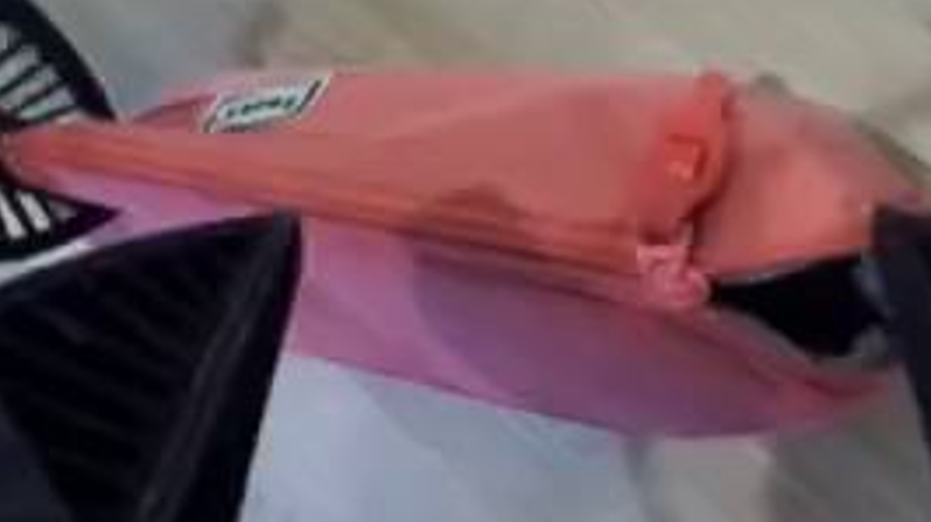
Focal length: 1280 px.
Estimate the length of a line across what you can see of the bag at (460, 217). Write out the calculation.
Actual size ~ 7.5 cm
Edges: (458, 391), (463, 72)
Size in the image = sqrt((463 - 458)**2 + (391 - 72)**2) = 319 px
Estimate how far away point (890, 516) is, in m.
0.33
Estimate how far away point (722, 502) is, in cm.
34.1
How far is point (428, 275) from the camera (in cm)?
26.7
